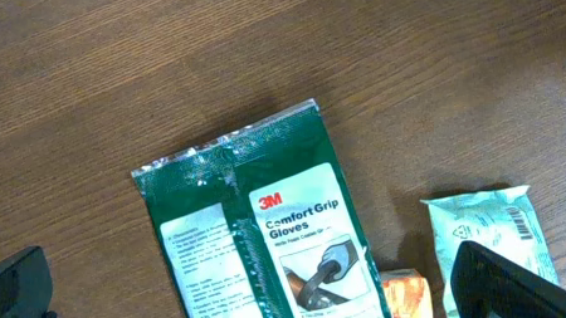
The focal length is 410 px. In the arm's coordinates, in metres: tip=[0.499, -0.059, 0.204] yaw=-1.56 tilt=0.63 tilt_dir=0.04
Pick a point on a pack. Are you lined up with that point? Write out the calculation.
Pack: at (268, 255)
Where the gripper would land if lowered straight down: (257, 219)
Error right in the image ≈ 0.008 m
Error up in the image ≈ -0.024 m
Image right, in the arm's axes = (cos(yaw), sin(yaw)) = (cos(-1.56), sin(-1.56)) = (0.011, -1.000)
Image up, in the arm's axes = (-sin(yaw), cos(yaw)) = (1.000, 0.011)
Move = error right · image right + error up · image up = 0.008 · (0.011, -1.000) + (-0.024) · (1.000, 0.011) = (-0.024, -0.008) m
Goal = tip + move = (0.499, -0.059) + (-0.024, -0.008) = (0.475, -0.067) m
Length of the move = √((-0.024)² + (-0.008)²) = 0.025 m
Lined up (within 0.02 m)? 0.025 ≥ 0.02, so no
